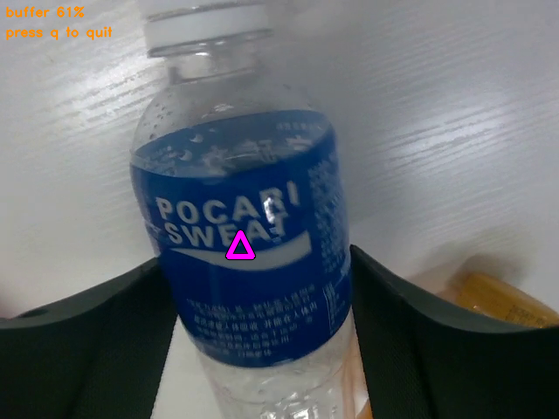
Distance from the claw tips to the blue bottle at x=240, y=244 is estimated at 61 millimetres.
